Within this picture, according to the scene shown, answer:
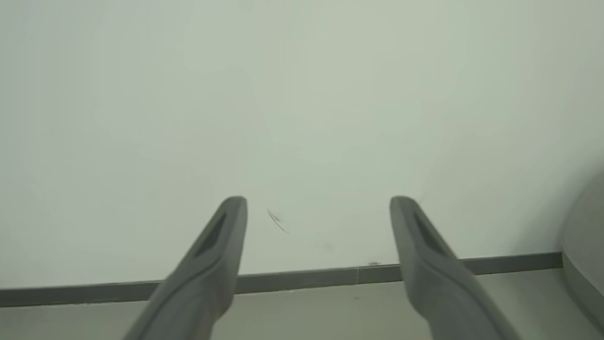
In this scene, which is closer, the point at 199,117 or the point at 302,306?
the point at 199,117

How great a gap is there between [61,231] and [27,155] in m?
0.148

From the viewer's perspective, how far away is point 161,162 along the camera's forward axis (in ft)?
1.906

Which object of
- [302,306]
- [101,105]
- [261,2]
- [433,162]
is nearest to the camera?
[261,2]

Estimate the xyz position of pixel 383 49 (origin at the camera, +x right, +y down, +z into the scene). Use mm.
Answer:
(117, -171, 504)

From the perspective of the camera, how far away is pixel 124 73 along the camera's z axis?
50.7 cm

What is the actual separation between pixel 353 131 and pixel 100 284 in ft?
1.817

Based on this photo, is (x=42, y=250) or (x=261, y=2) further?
(x=42, y=250)

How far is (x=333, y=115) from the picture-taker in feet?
1.819

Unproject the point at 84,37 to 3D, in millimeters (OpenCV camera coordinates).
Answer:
(-284, -173, 479)

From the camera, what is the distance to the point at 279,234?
2.206 ft

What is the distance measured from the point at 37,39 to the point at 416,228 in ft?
1.860

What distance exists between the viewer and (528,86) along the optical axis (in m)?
0.541

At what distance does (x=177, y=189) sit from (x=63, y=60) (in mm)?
243

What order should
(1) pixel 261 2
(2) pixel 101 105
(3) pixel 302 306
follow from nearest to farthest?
(1) pixel 261 2, (2) pixel 101 105, (3) pixel 302 306

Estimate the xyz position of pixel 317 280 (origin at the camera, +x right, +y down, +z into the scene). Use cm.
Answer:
(3.3, 22.2, 73.3)

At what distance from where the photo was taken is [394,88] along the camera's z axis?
536 mm

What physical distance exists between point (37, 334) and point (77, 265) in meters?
0.127

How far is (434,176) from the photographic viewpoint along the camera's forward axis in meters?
0.623

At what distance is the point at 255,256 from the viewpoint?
0.690 m

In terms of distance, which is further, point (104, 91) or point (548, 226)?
point (548, 226)

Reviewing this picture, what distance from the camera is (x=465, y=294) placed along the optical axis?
0.246 feet

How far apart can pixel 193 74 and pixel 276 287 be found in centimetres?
43.7
